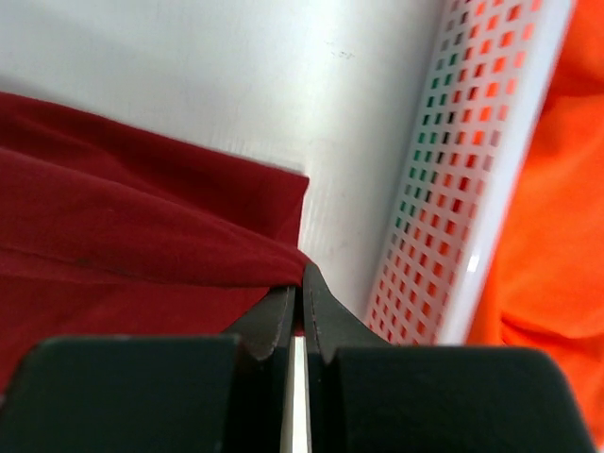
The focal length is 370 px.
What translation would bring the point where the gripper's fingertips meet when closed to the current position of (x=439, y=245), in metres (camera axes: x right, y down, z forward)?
(0.065, -0.011, 0.022)

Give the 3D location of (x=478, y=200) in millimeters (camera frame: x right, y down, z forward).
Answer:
(69, -12, 144)

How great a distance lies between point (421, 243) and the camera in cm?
19.1

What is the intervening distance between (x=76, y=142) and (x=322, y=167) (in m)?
0.127

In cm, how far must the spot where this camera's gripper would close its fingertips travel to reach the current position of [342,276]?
10.1

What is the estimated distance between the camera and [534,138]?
163 mm

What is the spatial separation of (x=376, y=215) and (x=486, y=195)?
0.105m

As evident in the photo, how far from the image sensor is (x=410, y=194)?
0.219 meters

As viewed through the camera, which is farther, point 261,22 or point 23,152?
point 261,22

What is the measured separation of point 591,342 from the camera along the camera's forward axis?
0.709 feet

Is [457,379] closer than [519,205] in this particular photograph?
Yes

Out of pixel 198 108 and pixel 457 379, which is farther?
pixel 198 108

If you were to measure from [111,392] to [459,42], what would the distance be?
0.712 ft

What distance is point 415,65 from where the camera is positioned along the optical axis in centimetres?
22.4

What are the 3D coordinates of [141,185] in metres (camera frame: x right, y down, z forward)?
(-0.079, -0.023, 0.180)

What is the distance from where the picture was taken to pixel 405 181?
0.751ft

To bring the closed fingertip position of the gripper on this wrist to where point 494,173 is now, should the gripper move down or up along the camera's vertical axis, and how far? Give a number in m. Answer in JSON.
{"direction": "up", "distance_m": 0.040}

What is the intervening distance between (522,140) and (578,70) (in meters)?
0.075

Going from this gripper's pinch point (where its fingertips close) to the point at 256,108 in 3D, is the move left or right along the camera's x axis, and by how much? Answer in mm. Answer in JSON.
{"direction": "left", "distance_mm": 24}

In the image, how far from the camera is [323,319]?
0.089 metres

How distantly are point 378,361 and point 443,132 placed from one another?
7.16 inches

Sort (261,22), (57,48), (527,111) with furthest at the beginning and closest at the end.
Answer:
(261,22) → (57,48) → (527,111)

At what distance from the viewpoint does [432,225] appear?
18.3 centimetres

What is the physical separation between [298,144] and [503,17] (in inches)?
4.40

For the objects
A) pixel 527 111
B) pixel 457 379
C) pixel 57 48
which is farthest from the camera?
pixel 57 48

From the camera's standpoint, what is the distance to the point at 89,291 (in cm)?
17.7

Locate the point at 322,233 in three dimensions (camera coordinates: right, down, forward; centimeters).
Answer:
(1.2, 0.1, 23.2)
